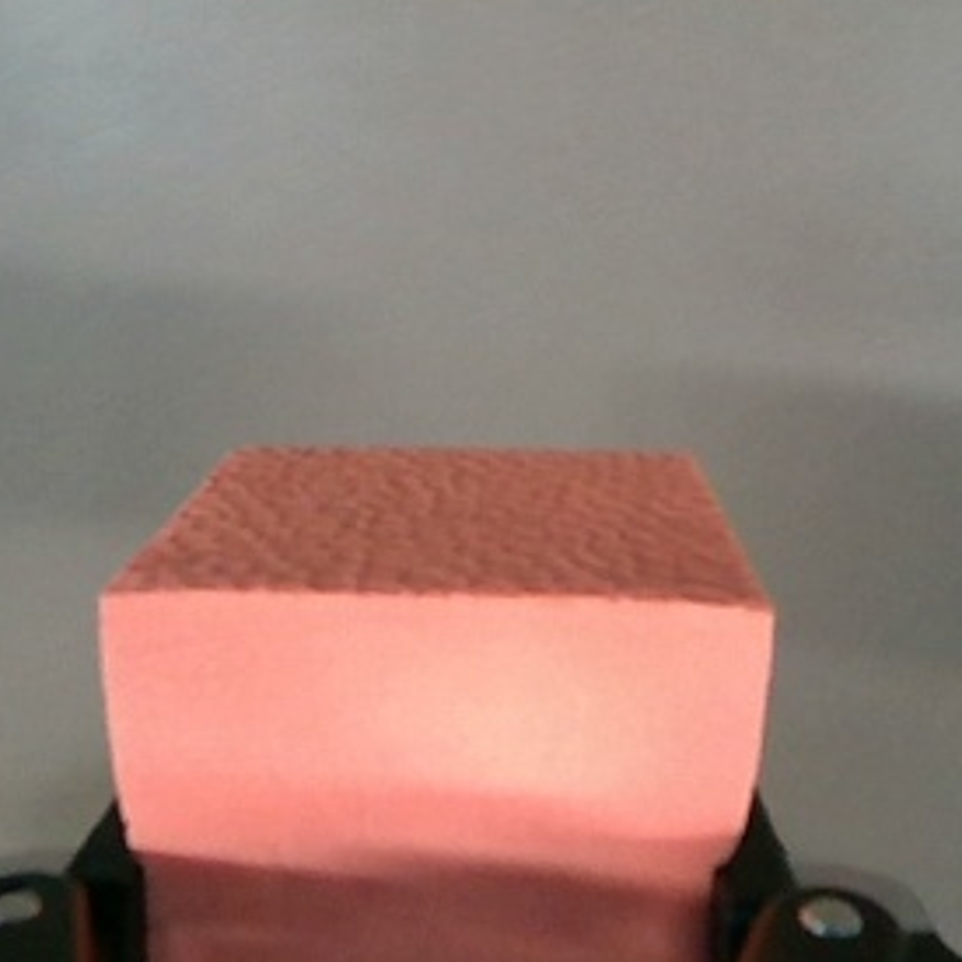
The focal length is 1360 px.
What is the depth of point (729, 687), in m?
0.121
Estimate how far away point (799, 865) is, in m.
0.362
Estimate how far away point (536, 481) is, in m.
0.163
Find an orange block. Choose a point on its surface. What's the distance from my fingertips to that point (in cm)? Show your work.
Where the fingertips would meet: pixel (450, 832), depth ≈ 16.4 cm
Orange block: pixel (435, 697), depth ≈ 11.9 cm
Ahead = object depth − fingertip depth = 11.9 − 16.4 = -4.5 cm
Right of the fingertips ≈ 0.2 cm
Down from the fingertips ≈ -2.9 cm
Distance = √(ahead² + right² + down²) = √((-4.5)² + 0.2² + (-2.9)²) = 5.4 cm
